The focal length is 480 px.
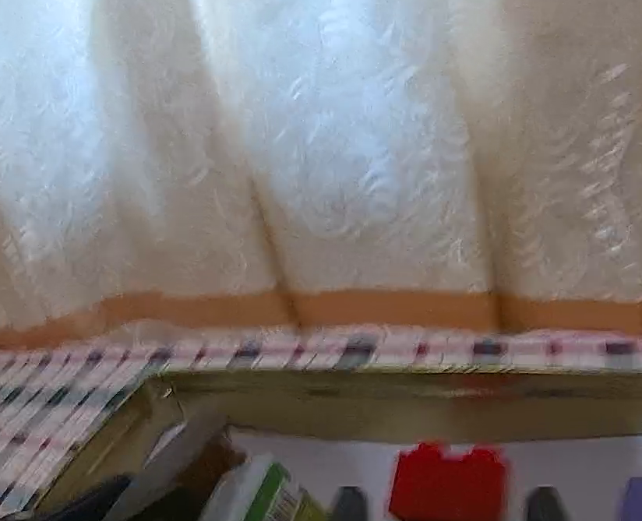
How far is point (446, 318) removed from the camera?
12.03 inches

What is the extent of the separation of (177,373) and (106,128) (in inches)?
9.47

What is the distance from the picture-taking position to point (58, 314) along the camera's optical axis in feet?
1.432

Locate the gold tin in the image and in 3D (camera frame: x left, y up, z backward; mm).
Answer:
(439,385), at (-50, -53, -193)

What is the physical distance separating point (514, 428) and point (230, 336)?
0.237m

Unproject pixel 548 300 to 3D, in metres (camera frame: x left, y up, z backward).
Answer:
(-0.143, -0.022, -0.279)

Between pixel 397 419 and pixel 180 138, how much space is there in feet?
0.754

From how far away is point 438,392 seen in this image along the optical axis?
0.636ft

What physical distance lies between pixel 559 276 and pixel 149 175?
292 mm

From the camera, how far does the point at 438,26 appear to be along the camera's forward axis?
23.5 cm

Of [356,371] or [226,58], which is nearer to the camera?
[356,371]

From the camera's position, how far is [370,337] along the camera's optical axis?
1.047 ft

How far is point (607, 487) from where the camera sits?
0.483 ft

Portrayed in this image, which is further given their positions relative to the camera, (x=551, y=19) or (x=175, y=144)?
(x=175, y=144)

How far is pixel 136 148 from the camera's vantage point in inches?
13.12

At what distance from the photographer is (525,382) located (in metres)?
0.179

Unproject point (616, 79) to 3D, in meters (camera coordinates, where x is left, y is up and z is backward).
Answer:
(-0.147, 0.108, -0.211)

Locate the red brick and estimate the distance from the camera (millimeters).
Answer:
[450,494], 100 millimeters

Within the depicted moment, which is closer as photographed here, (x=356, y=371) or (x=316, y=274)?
(x=356, y=371)
